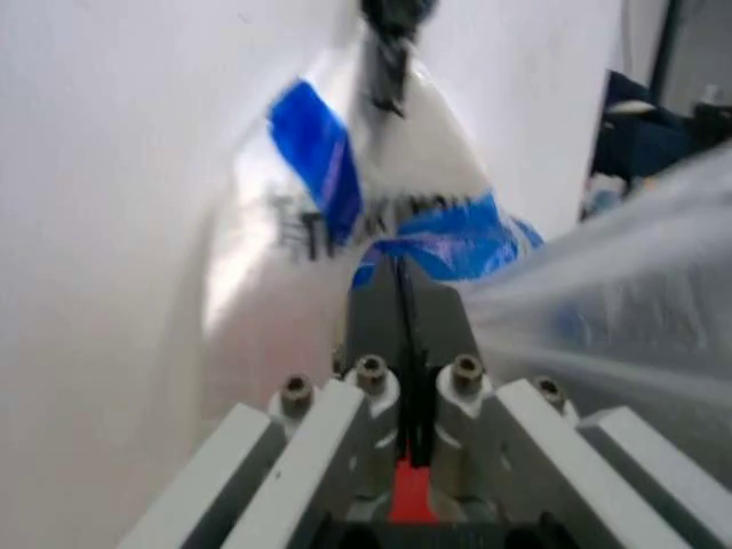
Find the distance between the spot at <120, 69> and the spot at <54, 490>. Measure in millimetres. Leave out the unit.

228

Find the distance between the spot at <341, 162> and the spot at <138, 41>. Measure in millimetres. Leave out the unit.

152

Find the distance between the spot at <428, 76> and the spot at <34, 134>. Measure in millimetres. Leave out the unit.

332

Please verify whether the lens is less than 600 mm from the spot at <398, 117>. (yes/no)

yes

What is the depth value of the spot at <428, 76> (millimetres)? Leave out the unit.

394

